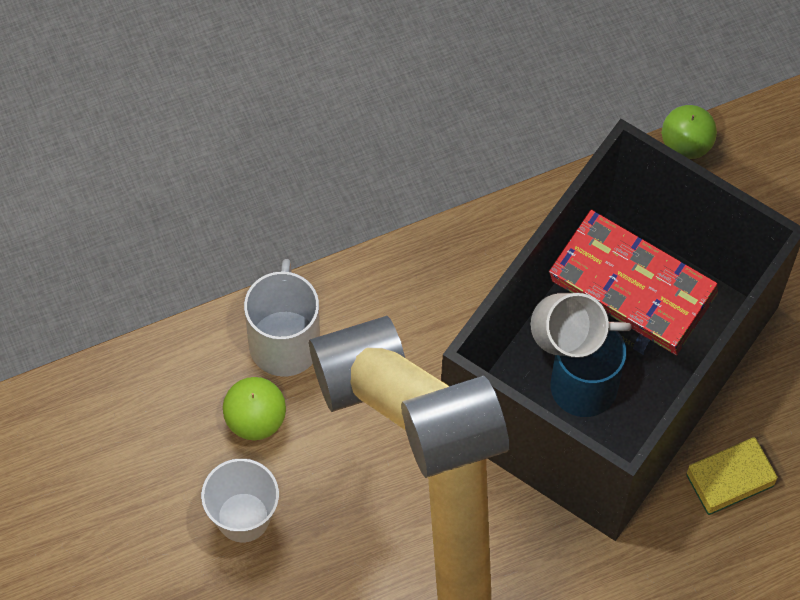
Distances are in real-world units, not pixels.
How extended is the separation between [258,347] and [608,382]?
42.8 centimetres

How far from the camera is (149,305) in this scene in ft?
13.07

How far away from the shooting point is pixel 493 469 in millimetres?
2972

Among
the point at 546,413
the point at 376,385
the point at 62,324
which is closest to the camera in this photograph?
the point at 376,385

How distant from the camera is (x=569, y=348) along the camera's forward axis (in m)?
2.92

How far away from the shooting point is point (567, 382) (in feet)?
9.60

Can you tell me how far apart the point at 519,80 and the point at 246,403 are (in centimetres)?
139.5

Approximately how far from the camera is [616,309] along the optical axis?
2869 mm

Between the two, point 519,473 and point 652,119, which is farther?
point 652,119

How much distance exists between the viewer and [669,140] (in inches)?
122.79

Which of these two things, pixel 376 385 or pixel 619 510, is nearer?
pixel 376 385

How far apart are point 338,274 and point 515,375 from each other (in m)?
0.26

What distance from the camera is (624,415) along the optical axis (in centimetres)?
300.1

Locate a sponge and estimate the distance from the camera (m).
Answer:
[731,476], 2.939 m

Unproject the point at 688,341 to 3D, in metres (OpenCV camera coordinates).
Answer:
(0.361, 0.052, 3.044)

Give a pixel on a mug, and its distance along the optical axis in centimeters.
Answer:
[571,324], 291.6 centimeters

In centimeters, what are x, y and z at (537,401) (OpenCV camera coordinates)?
(17.0, 12.5, 300.7)

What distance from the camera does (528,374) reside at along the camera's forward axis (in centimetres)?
302.3

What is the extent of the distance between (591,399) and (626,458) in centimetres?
9.1
